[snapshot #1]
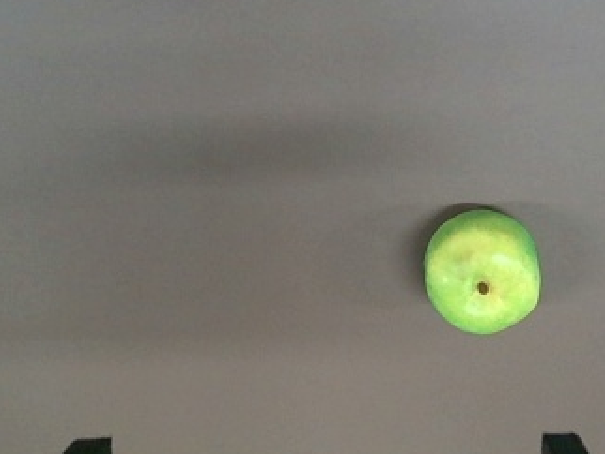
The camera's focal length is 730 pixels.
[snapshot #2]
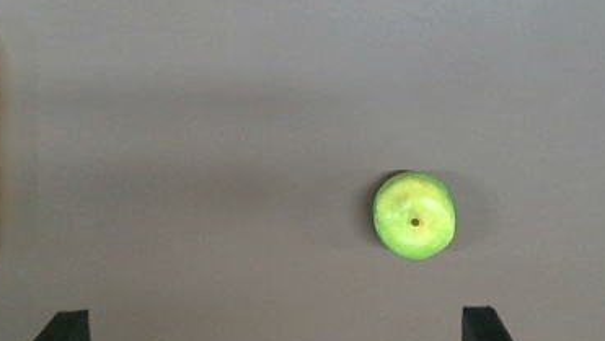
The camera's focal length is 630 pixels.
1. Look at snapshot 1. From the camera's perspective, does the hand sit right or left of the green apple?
Left.
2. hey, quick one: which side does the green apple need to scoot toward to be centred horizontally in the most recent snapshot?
Left.
